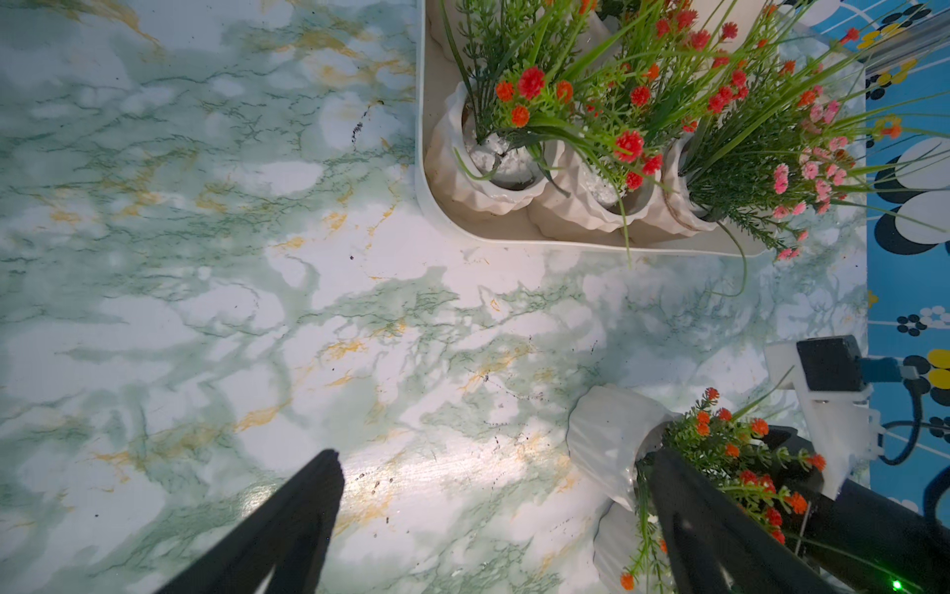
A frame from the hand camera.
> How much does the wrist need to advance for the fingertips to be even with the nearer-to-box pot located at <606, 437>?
I'd say 13.6 cm.
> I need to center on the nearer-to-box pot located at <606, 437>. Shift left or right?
Right for the nearer-to-box pot located at <606, 437>.
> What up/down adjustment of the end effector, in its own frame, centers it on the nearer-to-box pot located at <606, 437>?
You'd move 15.6 cm down.
